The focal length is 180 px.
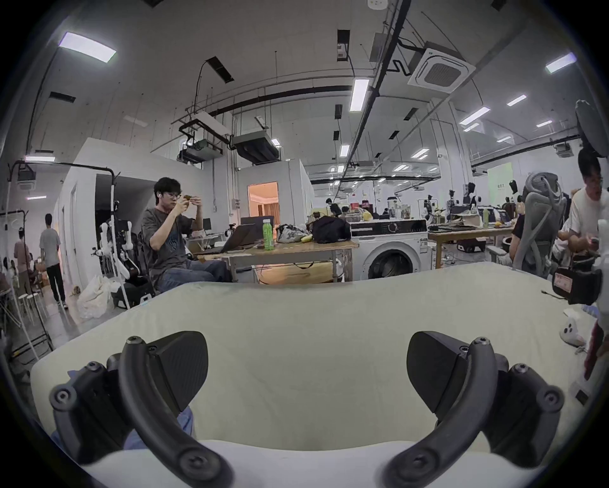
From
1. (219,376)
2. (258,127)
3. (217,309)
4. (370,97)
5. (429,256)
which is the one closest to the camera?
(219,376)

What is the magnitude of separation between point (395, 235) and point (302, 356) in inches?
40.18

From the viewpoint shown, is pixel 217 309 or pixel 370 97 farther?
pixel 370 97

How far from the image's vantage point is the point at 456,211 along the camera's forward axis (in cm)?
130.6

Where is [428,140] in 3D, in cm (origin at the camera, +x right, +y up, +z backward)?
(482.8, 407.7, -523.4)

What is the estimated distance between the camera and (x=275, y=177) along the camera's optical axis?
19.285ft

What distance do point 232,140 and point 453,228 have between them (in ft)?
17.95

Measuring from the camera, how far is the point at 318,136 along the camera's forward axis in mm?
6949

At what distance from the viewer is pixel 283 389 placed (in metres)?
0.27

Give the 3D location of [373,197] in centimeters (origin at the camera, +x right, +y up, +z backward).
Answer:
(299.3, 205.7, -734.9)

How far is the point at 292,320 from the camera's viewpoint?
1.775 ft

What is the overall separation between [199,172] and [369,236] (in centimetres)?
587.9

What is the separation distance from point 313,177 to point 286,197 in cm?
236.5

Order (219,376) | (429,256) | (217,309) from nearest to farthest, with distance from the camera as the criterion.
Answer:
1. (219,376)
2. (217,309)
3. (429,256)

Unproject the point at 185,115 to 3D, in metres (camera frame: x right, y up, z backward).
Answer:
(-3.079, 3.339, -3.206)

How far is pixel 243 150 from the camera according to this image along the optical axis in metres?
4.67

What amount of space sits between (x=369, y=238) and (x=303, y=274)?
63.8cm

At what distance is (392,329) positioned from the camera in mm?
423

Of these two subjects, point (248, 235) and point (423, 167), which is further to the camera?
point (423, 167)

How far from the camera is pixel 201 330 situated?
18.25 inches

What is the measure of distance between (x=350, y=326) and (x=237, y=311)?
40.4 cm

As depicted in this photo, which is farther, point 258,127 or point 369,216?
point 258,127

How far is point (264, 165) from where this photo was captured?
19.161 feet
